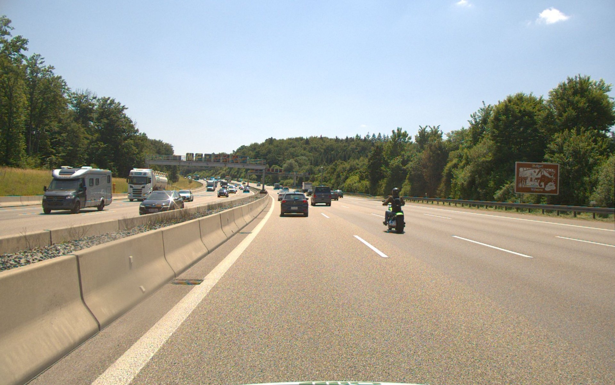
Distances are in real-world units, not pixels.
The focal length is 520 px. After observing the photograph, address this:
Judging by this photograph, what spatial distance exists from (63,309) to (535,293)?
6.42 metres

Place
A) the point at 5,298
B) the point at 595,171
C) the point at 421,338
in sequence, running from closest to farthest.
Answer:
the point at 5,298 → the point at 421,338 → the point at 595,171

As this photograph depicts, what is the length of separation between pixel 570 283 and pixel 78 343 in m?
7.59

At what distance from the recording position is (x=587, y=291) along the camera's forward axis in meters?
7.97

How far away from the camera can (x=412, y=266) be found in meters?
10.5

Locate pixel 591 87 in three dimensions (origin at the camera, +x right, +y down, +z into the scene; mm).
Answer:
(27809, -9670, 51646)

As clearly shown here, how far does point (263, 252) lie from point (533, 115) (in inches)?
2017

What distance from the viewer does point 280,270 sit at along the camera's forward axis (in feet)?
32.7

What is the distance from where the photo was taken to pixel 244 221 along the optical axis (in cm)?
2226

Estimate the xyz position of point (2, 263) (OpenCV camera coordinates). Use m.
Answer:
(-3.91, 0.89, 6.52)

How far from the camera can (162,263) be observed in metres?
8.68

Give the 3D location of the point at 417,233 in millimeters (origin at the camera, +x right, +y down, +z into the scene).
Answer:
(3859, 1521, 18966)

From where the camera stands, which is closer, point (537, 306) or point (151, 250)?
point (537, 306)

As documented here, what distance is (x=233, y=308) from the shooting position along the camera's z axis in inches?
267

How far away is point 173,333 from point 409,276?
5.00 metres

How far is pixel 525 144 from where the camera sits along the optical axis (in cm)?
6005

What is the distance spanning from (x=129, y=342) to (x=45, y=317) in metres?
0.84

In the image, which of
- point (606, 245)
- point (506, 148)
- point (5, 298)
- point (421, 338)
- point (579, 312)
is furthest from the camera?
point (506, 148)

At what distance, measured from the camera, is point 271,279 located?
8851 mm

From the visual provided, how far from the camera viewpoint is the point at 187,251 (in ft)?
34.5

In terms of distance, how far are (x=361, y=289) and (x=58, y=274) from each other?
445 centimetres

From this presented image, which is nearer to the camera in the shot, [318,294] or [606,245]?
[318,294]
